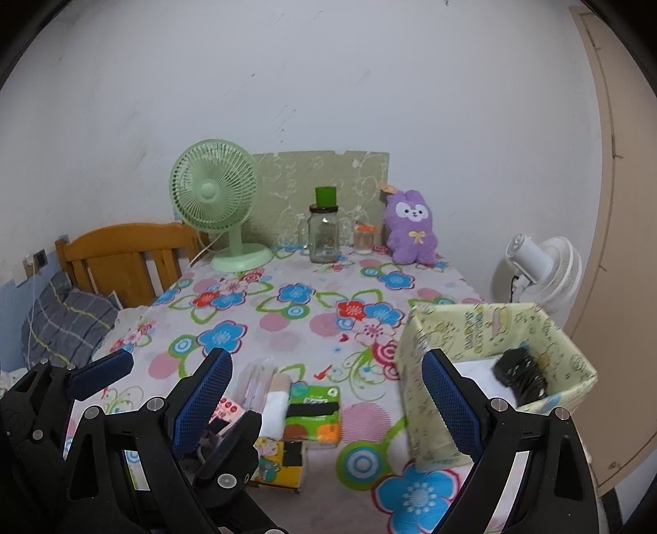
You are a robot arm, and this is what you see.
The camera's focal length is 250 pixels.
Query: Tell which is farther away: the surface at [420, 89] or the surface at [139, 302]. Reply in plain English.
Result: The surface at [139, 302], it's more distant.
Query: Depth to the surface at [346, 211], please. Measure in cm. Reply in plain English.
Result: I'd estimate 71.2 centimeters.
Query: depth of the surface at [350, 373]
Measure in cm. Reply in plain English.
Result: The depth is 31.0 centimeters.
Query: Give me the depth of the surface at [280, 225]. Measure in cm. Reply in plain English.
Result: 73.3 centimeters from the camera.
